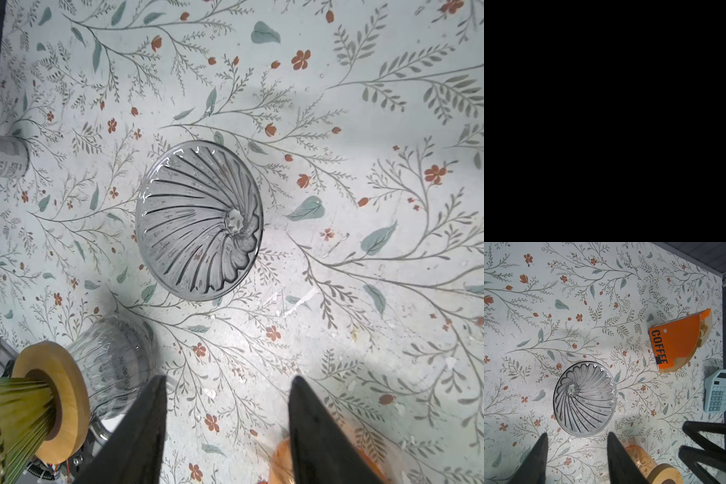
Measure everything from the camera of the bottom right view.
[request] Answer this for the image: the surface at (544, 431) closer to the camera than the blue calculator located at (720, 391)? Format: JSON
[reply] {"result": true}
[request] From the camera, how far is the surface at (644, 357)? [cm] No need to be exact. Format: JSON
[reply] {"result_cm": 40}
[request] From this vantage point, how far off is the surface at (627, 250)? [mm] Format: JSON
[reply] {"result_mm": 376}
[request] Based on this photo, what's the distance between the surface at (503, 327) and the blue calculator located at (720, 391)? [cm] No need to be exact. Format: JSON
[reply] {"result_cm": 68}
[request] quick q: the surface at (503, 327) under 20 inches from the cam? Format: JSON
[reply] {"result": true}
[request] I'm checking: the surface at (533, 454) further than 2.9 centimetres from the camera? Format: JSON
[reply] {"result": true}
